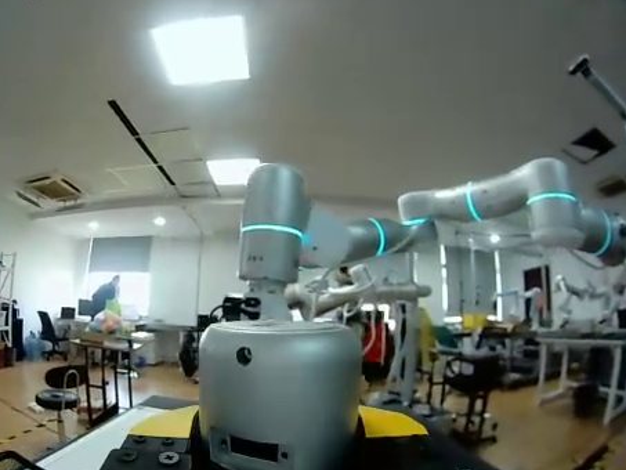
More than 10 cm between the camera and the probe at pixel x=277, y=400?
no
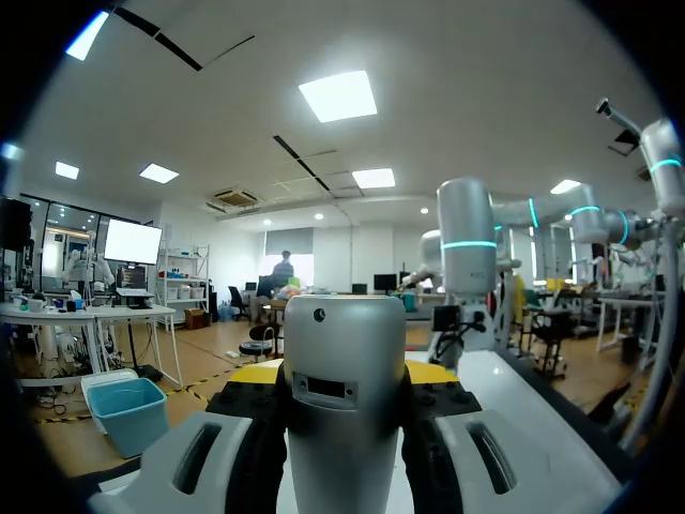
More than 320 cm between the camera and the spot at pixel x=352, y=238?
yes
